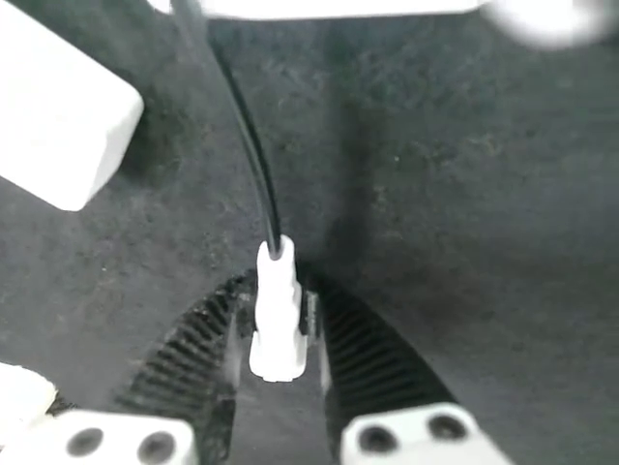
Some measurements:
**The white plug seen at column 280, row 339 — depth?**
Approximately 4.6 inches.

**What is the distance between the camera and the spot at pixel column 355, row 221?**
Approximately 4.2 inches.

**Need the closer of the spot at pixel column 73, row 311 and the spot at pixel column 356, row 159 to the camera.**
The spot at pixel column 356, row 159.

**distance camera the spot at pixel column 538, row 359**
Approximately 4.8 inches.

